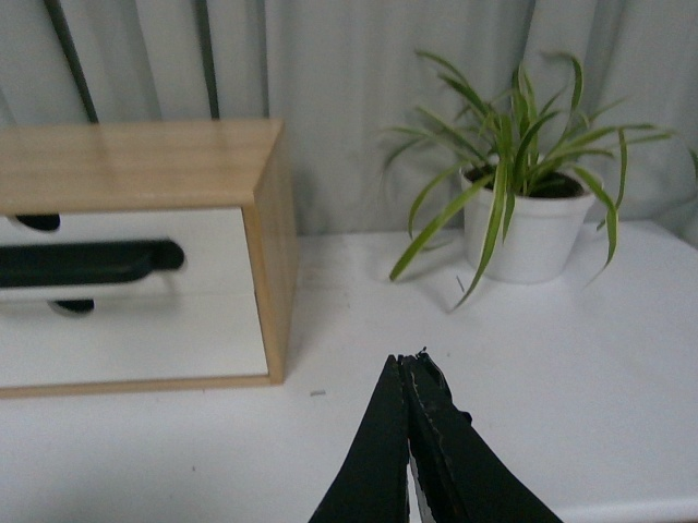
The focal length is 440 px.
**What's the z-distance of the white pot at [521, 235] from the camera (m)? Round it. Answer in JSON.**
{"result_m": 0.53}

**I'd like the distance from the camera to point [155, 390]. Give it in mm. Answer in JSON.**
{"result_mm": 435}

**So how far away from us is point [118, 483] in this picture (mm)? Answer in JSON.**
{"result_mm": 356}

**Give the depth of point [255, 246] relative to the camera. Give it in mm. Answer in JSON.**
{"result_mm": 352}

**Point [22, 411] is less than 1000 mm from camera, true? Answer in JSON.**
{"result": true}

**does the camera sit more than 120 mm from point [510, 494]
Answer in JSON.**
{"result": false}

